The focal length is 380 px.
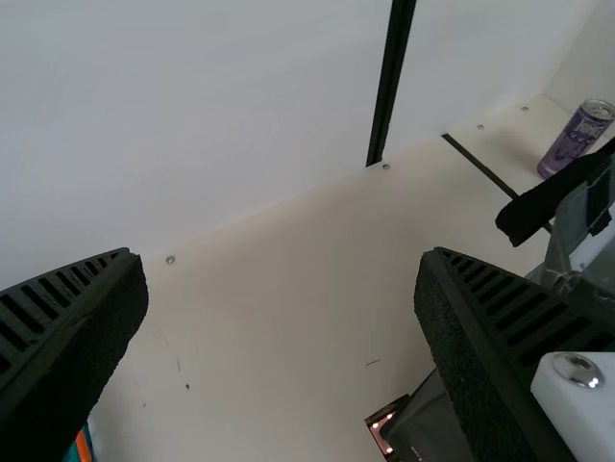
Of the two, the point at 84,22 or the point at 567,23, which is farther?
the point at 567,23

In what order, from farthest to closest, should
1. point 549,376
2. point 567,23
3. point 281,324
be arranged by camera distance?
point 567,23
point 281,324
point 549,376

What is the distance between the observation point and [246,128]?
53.6 cm

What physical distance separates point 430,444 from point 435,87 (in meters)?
0.567

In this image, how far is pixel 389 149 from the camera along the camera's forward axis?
29.39 inches

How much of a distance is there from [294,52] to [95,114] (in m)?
0.250

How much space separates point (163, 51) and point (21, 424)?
0.419 metres

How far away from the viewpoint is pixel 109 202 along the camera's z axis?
0.512 m

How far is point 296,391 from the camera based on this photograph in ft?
1.666

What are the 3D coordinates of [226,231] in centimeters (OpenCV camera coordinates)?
(-14.3, 1.1, 66.2)

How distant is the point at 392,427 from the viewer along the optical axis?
47.1cm

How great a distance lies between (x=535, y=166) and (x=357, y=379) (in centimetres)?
56.0

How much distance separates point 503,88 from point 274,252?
59.4cm

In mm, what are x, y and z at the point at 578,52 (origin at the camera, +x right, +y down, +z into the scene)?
(571, -363, 781)

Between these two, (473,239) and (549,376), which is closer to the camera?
(549,376)

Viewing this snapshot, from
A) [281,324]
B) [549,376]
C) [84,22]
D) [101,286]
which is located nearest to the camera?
[549,376]

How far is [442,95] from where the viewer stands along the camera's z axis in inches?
27.55

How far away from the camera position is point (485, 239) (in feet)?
2.124

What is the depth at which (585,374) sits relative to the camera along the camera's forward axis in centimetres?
6.1

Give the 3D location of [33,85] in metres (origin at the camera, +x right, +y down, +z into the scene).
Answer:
(-0.272, -0.138, 0.367)

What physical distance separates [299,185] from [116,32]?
38.4 centimetres

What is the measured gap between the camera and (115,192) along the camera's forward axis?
19.89 inches

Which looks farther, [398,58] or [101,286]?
[398,58]
